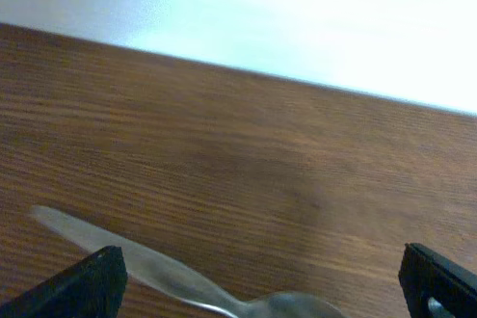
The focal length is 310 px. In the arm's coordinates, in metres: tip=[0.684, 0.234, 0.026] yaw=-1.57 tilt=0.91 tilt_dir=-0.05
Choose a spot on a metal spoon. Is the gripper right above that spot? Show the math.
Metal spoon: at (284, 307)
Spot straight below the gripper: (256, 270)
Error right in the picture ≈ 0.011 m
Error up in the picture ≈ -0.013 m
Picture right, in the arm's axes = (cos(yaw), sin(yaw)) = (cos(-1.57), sin(-1.57)) = (0.001, -1.000)
Picture up, in the arm's axes = (-sin(yaw), cos(yaw)) = (1.000, 0.001)
Move = error right × picture right + error up × picture up = 0.011 × (0.001, -1.000) + (-0.013) × (1.000, 0.001) = (-0.013, -0.011) m
Goal = tip + move = (0.684, 0.234) + (-0.013, -0.011) = (0.671, 0.223) m
Length of the move = √((-0.013)² + (-0.011)²) = 0.017 m
Lined up (within 0.02 m)? 0.017 < 0.02, so yes
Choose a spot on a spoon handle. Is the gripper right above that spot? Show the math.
Spoon handle: at (153, 267)
Spot straight below the gripper: (256, 270)
Error right in the picture ≈ -0.039 m
Error up in the picture ≈ 0.000 m
Picture right, in the arm's axes = (cos(yaw), sin(yaw)) = (cos(-1.57), sin(-1.57)) = (0.001, -1.000)
Picture up, in the arm's axes = (-sin(yaw), cos(yaw)) = (1.000, 0.001)
Move = error right × picture right + error up × picture up = -0.039 × (0.001, -1.000) + 0.000 × (1.000, 0.001) = (0.000, 0.039) m
Goal = tip + move = (0.684, 0.234) + (0.000, 0.039) = (0.684, 0.273) m
Length of the move = √(0.000² + 0.039²) = 0.039 m
Lined up (within 0.02 m)? 0.039 ≥ 0.02, so no
